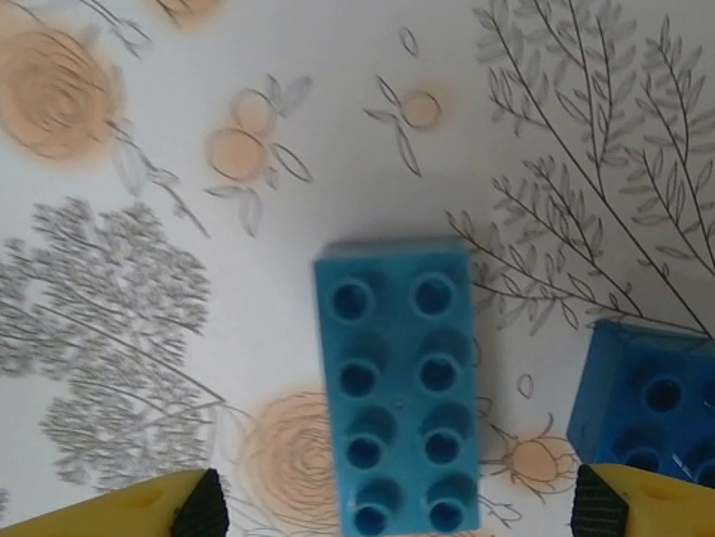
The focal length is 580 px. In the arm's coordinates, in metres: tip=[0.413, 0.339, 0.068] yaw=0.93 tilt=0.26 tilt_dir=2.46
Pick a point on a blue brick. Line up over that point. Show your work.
Blue brick: at (394, 299)
Where the gripper would land: (397, 420)
Offset right in the image ≈ -0.001 m
Offset up in the image ≈ 0.026 m
Image right, in the arm's axes = (cos(yaw), sin(yaw)) = (cos(0.93), sin(0.93)) = (0.598, 0.802)
Image up, in the arm's axes = (-sin(yaw), cos(yaw)) = (-0.802, 0.598)
Move = offset right × image right + offset up × image up = -0.001 × (0.598, 0.802) + 0.026 × (-0.802, 0.598) = (-0.021, 0.015) m
Target = tip + move = (0.413, 0.339) + (-0.021, 0.015) = (0.392, 0.354) m
Length of the move = √((-0.021)² + 0.015²) = 0.026 m
Already lined up (within 0.02 m)? 0.026 ≥ 0.02, so no
